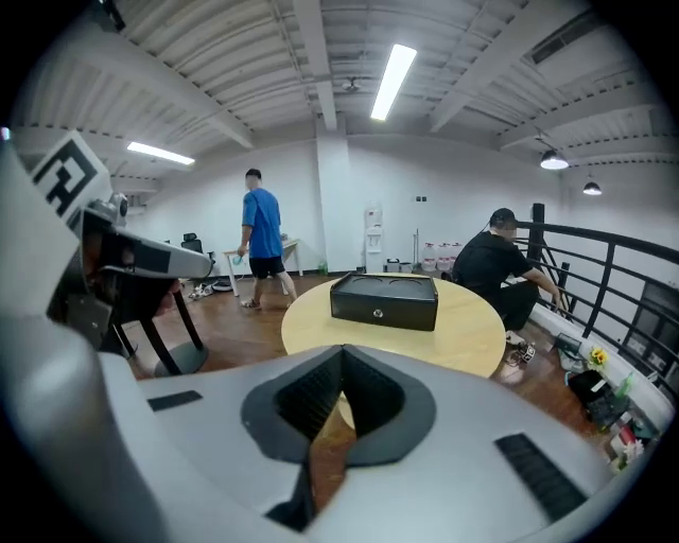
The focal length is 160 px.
Prompt: Relative to the small knob located at (379, 313), how far back does point (201, 186) sit? In metres, please. Round it.
Response: 2.4 m

